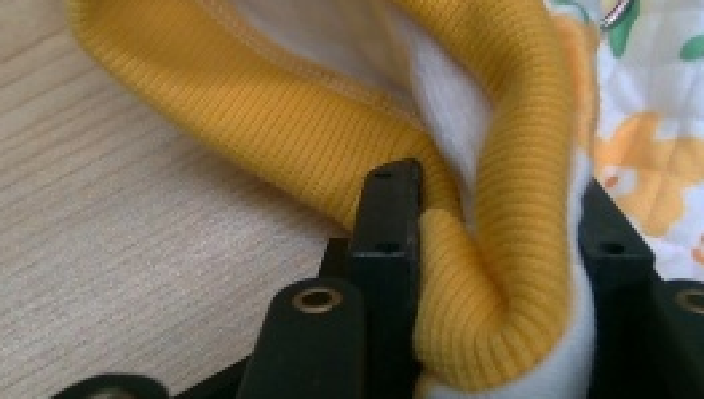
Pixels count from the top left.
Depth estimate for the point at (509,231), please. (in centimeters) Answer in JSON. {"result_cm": 7.2}
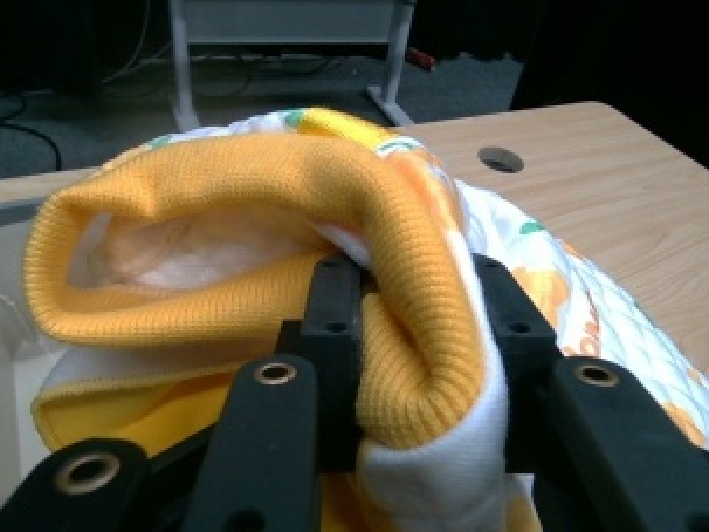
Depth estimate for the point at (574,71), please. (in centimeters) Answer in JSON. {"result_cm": 132.2}
